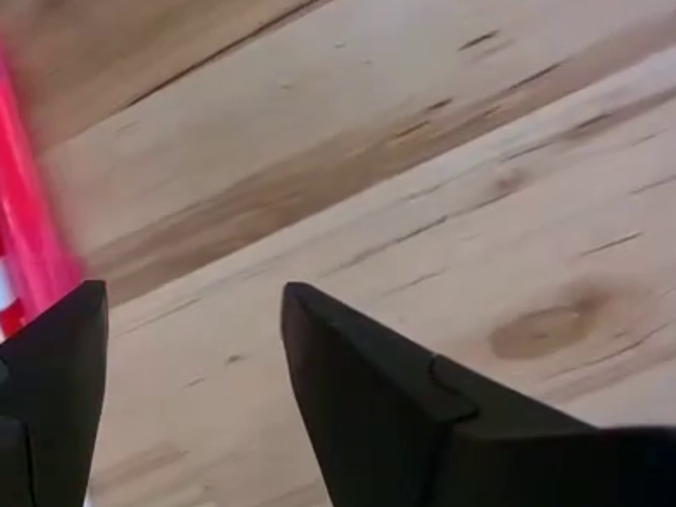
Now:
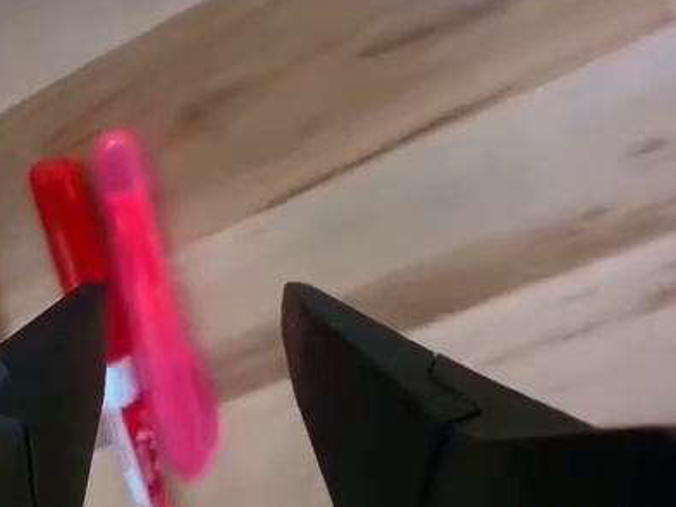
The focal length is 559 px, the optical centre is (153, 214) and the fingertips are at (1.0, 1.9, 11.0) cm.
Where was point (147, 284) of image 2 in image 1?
[17, 188]
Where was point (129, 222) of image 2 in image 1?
out of view
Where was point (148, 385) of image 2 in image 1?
[24, 293]
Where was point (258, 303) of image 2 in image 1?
[133, 204]
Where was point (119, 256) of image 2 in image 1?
out of view
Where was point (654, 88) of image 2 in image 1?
out of view
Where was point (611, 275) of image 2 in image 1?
[455, 168]
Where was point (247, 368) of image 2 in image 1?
[128, 274]
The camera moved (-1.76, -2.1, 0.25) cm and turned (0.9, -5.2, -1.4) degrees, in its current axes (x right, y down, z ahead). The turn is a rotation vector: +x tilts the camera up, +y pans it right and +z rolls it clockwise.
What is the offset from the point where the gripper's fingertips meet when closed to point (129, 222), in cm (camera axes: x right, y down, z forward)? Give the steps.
In image 1: out of view, so can't triangulate
Depth ~ 11.6 cm
Right of the camera = (x - centre x) * depth / focal length = (129 - 153) * 11.6 / 559 = -0.5 cm
Down from the camera = (y - centre y) * depth / focal length = (222 - 214) * 11.6 / 559 = 0.2 cm
Offset = (right, down, depth) - fingertips = (-0.5, 0.2, 11.6) - (1.0, 1.9, 11.0) = (-1.5, -1.7, 0.6) cm
Is that point where the fingertips would close? maybe
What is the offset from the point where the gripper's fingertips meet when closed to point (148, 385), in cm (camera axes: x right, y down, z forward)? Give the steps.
In image 1: (24, 293)
Lens distortion: small
Without the rotation = (24, 293) rotated by (-0.9, 5.2, 1.4) degrees = (74, 298)
Parallax in y = 298 - 385 = -87 px
Pixels from centre = 298 - 214 = 84 px
Depth = (focal length * move down - pixels from centre * move ahead) / parallax = (559 * (-2.1) - 84 * 0.25) / (-87) = (-1173.9 - 21) / (-87) = -1194.9 / (-87) = 13.7 cm
Right of the camera = (x - centre x) * depth / focal length = (148 - 153) * 13.7 / 559 = -0.1 cm
Down from the camera = (y - centre y) * depth / focal length = (385 - 214) * 13.7 / 559 = 4.2 cm
Offset = (right, down, depth) - fingertips = (-0.1, 4.2, 13.7) - (1.0, 1.9, 11.0) = (-1.1, 2.3, 2.7) cm
Is that point where the fingertips would close? no
